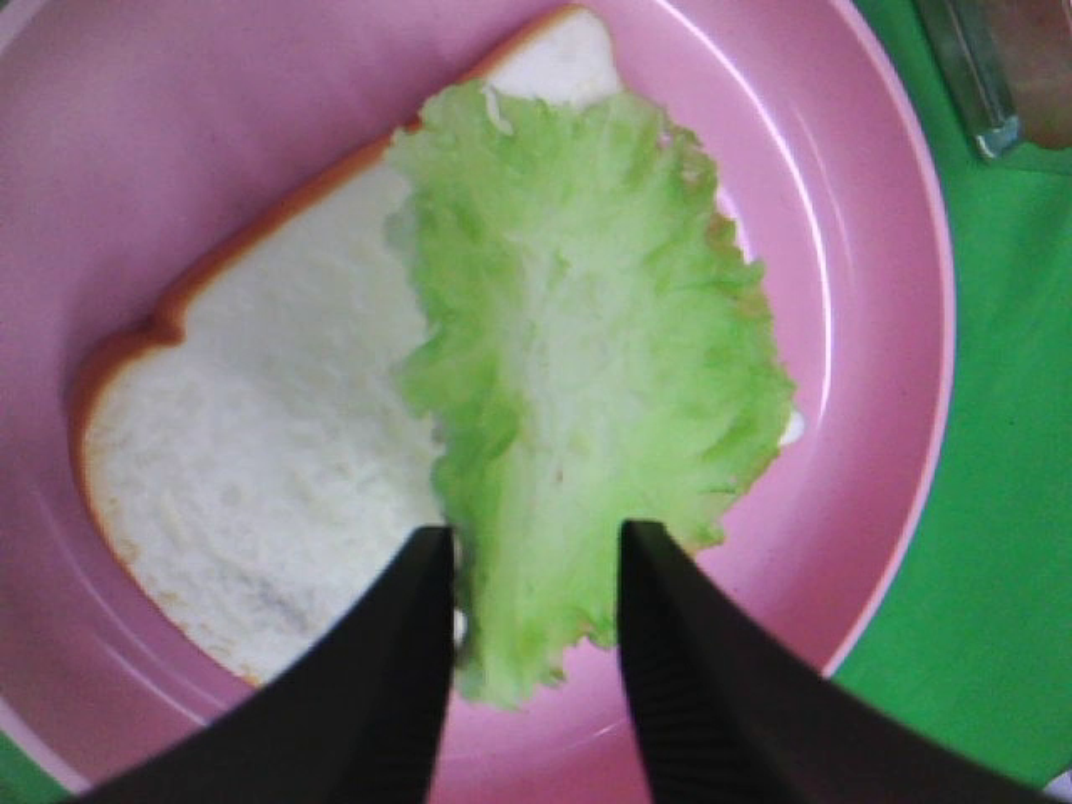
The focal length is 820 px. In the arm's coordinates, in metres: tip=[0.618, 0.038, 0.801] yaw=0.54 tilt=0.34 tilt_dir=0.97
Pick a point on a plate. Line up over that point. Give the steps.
Plate: pixel (158, 121)
Where the gripper would land: (518, 563)
Offset right in the picture ≈ -0.049 m
Offset up in the picture ≈ 0.066 m
Picture right, in the arm's axes = (cos(yaw), sin(yaw)) = (cos(0.54), sin(0.54)) = (0.858, 0.514)
Picture up, in the arm's axes = (-sin(yaw), cos(yaw)) = (-0.514, 0.858)
Move = offset right × picture right + offset up × picture up = -0.049 × (0.858, 0.514) + 0.066 × (-0.514, 0.858) = (-0.076, 0.031) m
Target = tip + move = (0.618, 0.038) + (-0.076, 0.031) = (0.542, 0.069) m
Length of the move = √((-0.076)² + 0.031²) = 0.082 m
Lined up already (within 0.02 m)? 0.082 ≥ 0.02, so no
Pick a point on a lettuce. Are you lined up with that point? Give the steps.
Lettuce: pixel (600, 381)
Where the gripper would land: (518, 563)
Offset right in the picture ≈ 0.023 m
Offset up in the picture ≈ 0.022 m
Picture right, in the arm's axes = (cos(yaw), sin(yaw)) = (cos(0.54), sin(0.54)) = (0.858, 0.514)
Picture up, in the arm's axes = (-sin(yaw), cos(yaw)) = (-0.514, 0.858)
Move = offset right × picture right + offset up × picture up = 0.023 × (0.858, 0.514) + 0.022 × (-0.514, 0.858) = (0.008, 0.031) m
Target = tip + move = (0.618, 0.038) + (0.008, 0.031) = (0.626, 0.069) m
Length of the move = √(0.008² + 0.031²) = 0.032 m
Lined up (within 0.02 m)? 0.032 ≥ 0.02, so no
